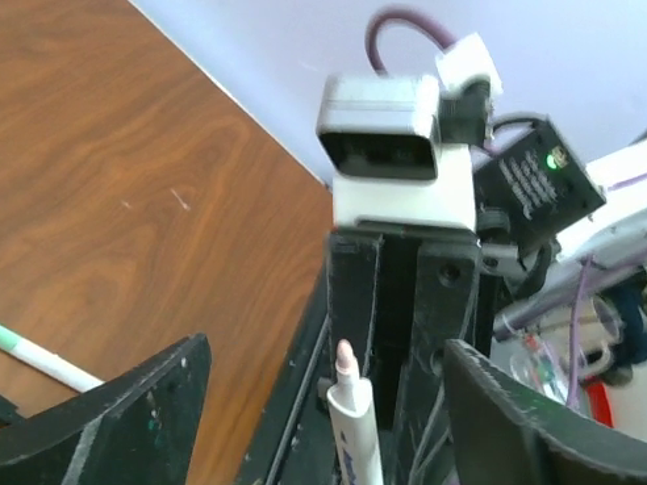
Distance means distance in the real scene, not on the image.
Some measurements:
The direct distance between the spot at pixel (53, 422) and the spot at pixel (16, 271) works out to 34 cm.
The spot at pixel (353, 430) and the spot at pixel (558, 396) sit about 80 cm from each other.
The difference in camera distance, the spot at pixel (530, 41) minus the spot at pixel (16, 271), is 25 cm.
Weighing the spot at pixel (84, 230) against the spot at pixel (316, 212) for camera distance, the nearer is the spot at pixel (84, 230).
The spot at pixel (53, 422) sits 8 cm from the camera.
From the lens, the spot at pixel (353, 430) is about 14 cm away.
